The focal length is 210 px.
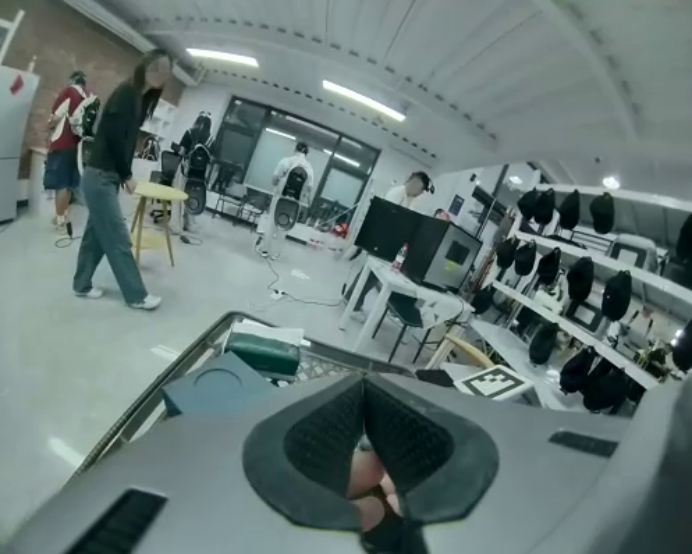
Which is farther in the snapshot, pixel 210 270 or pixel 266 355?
pixel 210 270

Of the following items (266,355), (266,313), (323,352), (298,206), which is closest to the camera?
(266,355)

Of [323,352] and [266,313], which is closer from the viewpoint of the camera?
[323,352]

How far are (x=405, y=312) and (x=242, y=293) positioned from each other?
1508 mm

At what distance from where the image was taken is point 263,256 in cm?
290.9

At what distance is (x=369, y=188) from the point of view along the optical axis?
4.255 meters

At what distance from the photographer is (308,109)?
3613 millimetres

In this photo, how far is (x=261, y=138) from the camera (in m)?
3.862

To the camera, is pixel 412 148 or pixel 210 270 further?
pixel 412 148

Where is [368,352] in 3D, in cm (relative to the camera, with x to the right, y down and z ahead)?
(19.1, 66.7, 177.4)

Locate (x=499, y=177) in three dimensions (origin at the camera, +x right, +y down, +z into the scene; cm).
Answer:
(393.9, -258.3, 433.5)

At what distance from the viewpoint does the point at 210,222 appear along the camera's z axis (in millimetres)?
3411

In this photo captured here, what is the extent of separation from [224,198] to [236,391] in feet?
15.143

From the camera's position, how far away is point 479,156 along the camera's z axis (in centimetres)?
286.1

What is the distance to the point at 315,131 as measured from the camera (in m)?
3.898

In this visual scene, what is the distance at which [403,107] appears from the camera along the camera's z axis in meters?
2.661

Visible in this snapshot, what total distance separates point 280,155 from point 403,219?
12.290 ft

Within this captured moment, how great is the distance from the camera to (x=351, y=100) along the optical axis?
10.039 ft

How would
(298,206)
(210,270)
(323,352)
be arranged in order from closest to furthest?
(323,352) < (210,270) < (298,206)

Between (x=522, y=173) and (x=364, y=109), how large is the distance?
4.649m

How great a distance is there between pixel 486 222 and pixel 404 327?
15.667 ft

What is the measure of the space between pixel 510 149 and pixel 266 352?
11.519 feet

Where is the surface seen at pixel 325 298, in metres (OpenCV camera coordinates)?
(-0.243, 0.251, 2.422)
